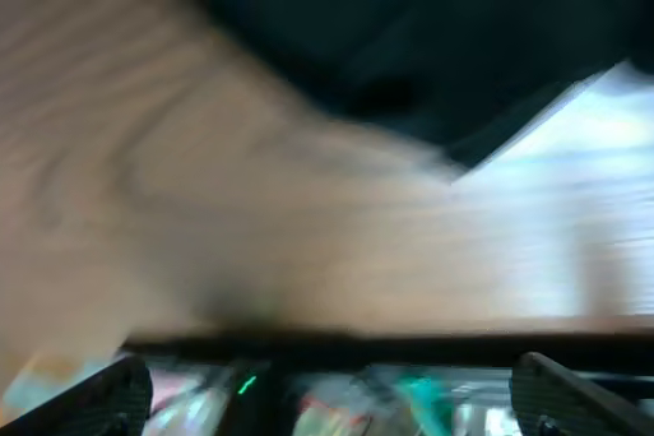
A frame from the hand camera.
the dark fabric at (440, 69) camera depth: 0.13 m.
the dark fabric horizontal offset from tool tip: Right: 0.03 m.
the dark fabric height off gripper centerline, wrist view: Up: 0.06 m.
